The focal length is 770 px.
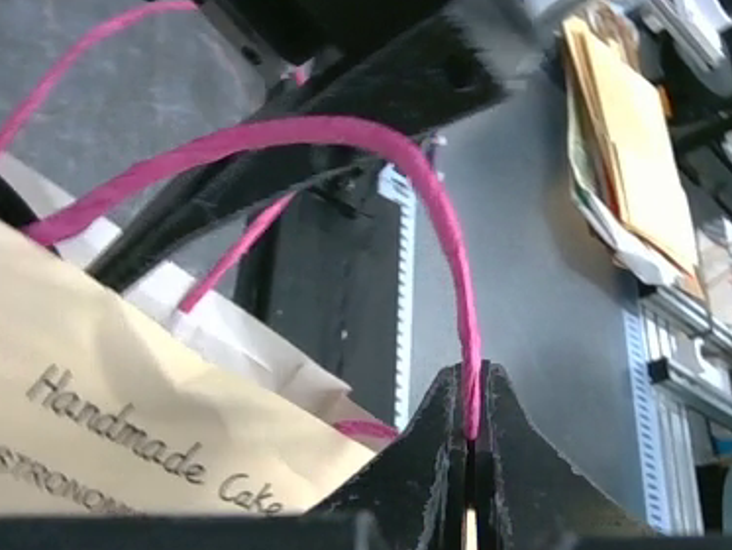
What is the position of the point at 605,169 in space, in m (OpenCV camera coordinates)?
(0.278, -0.123, 0.868)

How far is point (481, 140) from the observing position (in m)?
0.782

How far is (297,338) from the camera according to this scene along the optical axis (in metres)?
0.525

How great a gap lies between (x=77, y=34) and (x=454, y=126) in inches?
14.37

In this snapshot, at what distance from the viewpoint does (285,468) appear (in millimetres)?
171

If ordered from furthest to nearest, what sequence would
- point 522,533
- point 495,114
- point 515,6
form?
point 495,114 > point 515,6 > point 522,533

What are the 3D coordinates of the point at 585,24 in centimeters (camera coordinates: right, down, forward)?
(28.3, -32.4, 96.8)

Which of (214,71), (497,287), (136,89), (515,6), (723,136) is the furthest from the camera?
(723,136)

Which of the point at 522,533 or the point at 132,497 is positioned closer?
the point at 522,533

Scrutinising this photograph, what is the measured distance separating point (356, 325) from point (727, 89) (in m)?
1.545

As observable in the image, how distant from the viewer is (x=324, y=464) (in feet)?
0.570

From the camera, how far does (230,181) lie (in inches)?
6.63

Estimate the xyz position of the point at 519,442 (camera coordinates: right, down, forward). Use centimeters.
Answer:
(2.0, 2.2, 10.0)

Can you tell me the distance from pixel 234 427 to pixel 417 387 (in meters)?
0.429

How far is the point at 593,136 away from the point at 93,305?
0.820m

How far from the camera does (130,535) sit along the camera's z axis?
3.6 cm

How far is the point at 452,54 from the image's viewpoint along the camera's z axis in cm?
14.3

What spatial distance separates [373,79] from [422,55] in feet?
0.039

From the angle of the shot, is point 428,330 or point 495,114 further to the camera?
point 495,114

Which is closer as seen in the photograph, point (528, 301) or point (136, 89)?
point (136, 89)

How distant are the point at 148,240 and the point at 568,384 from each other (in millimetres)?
619

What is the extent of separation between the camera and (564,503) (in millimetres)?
80

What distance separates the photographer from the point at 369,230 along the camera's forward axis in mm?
613
